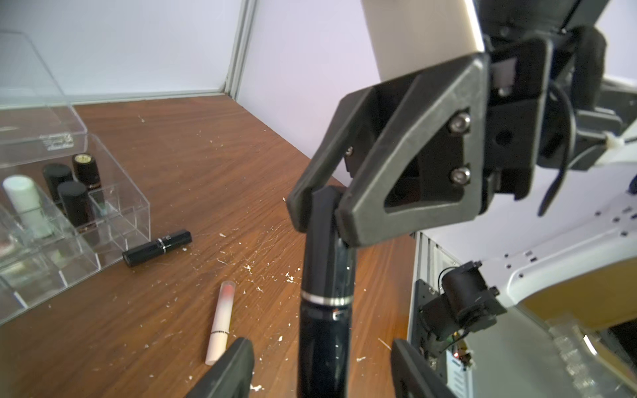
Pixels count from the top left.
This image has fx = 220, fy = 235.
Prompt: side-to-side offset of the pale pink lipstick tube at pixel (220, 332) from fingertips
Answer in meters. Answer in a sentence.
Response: The sideways correction needed to align the end effector with the pale pink lipstick tube at pixel (220, 332) is 0.113 meters left.

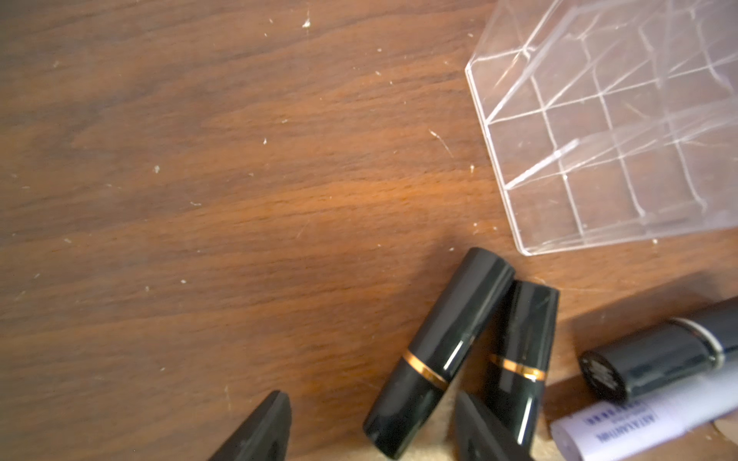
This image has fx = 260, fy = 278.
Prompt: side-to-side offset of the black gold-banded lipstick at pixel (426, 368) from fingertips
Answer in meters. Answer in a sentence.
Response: The sideways correction needed to align the end effector with the black gold-banded lipstick at pixel (426, 368) is 0.021 meters right.

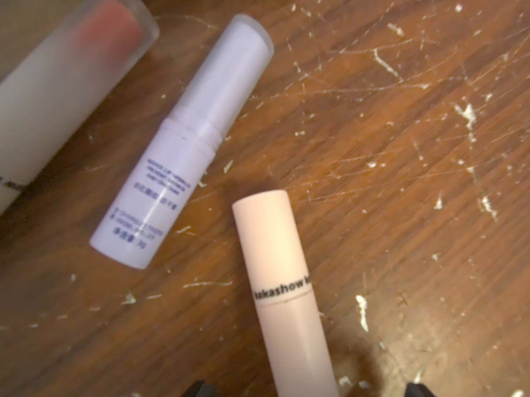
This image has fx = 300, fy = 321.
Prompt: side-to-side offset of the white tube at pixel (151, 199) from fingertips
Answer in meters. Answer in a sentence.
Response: The sideways correction needed to align the end effector with the white tube at pixel (151, 199) is 0.045 meters left.

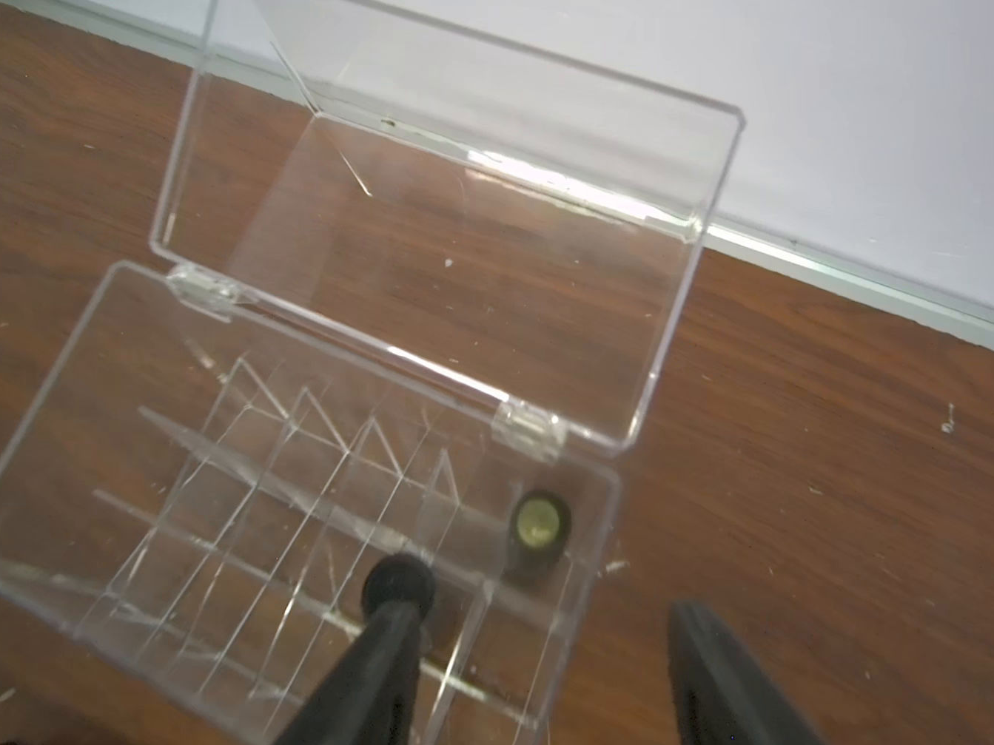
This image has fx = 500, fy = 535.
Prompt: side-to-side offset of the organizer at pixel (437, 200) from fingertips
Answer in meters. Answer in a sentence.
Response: The sideways correction needed to align the end effector with the organizer at pixel (437, 200) is 0.061 meters left.

